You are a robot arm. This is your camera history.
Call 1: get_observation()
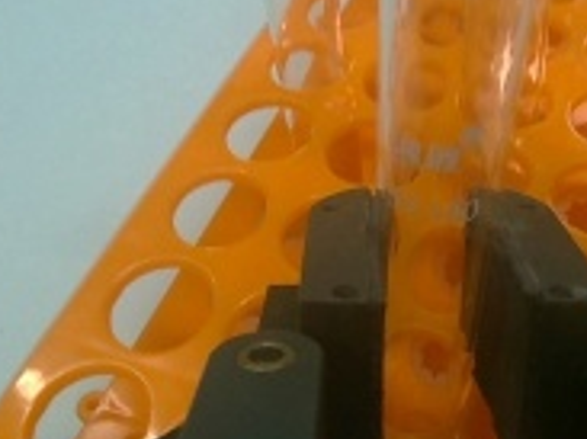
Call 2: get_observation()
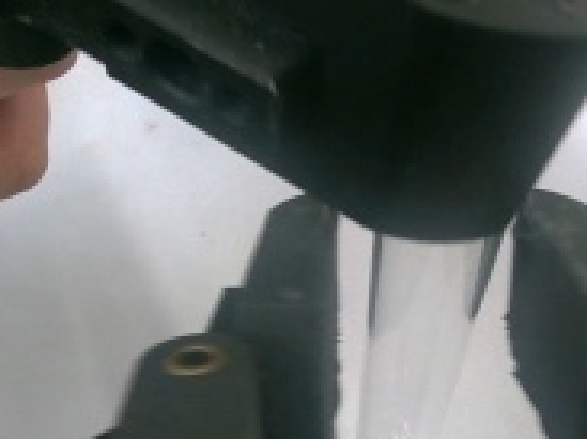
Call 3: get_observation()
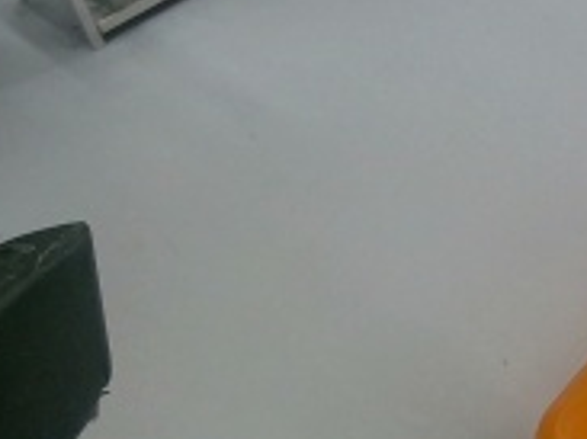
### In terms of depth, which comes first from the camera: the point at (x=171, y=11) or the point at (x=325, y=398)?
the point at (x=325, y=398)

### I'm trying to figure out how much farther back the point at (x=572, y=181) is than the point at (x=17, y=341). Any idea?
around 18.1 centimeters

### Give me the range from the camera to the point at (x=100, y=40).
around 39.4 centimeters

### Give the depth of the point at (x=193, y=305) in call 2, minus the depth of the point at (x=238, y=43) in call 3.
-12.6 centimeters

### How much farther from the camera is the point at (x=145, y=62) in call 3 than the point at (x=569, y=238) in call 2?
28.9 centimeters

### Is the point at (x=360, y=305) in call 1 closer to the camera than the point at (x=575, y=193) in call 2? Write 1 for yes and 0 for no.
1

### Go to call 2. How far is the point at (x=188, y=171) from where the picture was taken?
around 28.9 centimeters

